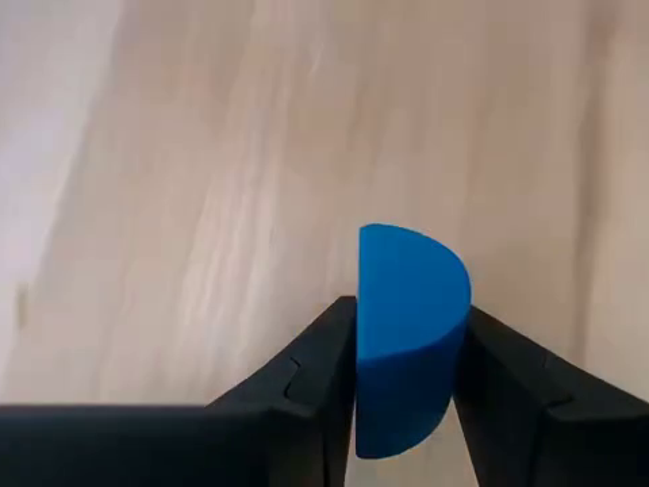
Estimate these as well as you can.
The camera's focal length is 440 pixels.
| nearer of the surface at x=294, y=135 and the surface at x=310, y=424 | the surface at x=310, y=424 |
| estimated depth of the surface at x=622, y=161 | 0.163 meters |
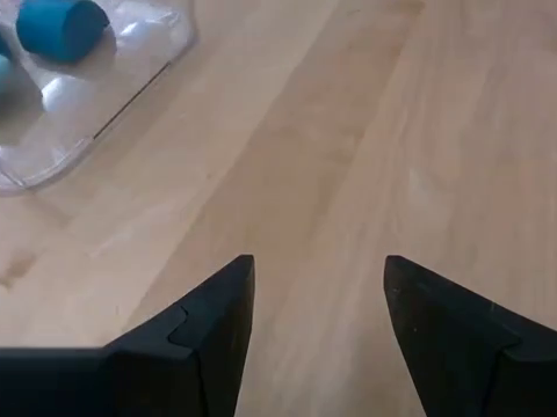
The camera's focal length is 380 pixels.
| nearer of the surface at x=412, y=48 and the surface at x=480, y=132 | the surface at x=480, y=132 |
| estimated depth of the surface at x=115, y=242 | 0.147 meters |
